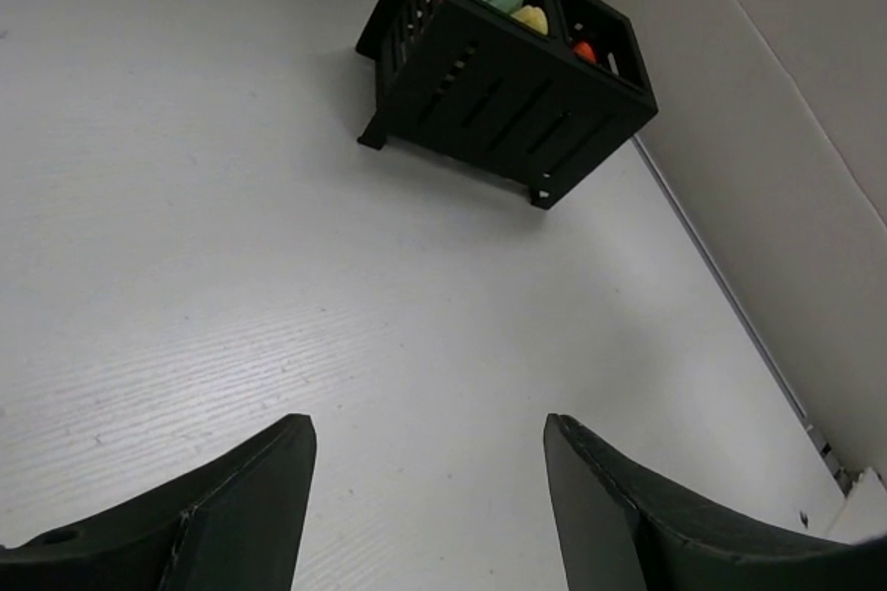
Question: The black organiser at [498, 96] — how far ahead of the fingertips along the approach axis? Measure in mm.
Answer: 320 mm.

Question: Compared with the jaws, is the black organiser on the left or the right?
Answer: Right.

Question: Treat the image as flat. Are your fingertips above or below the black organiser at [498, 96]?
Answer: Below.

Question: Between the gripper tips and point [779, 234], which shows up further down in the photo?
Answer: The gripper tips.

